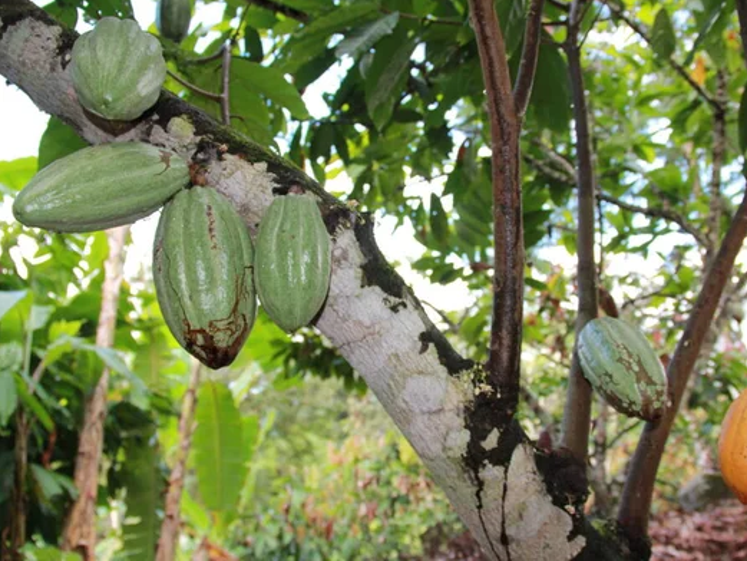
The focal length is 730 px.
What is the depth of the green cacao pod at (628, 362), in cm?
103.2
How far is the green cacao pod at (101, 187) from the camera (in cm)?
79.2
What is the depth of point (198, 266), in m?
0.773
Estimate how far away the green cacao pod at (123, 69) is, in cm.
82.1
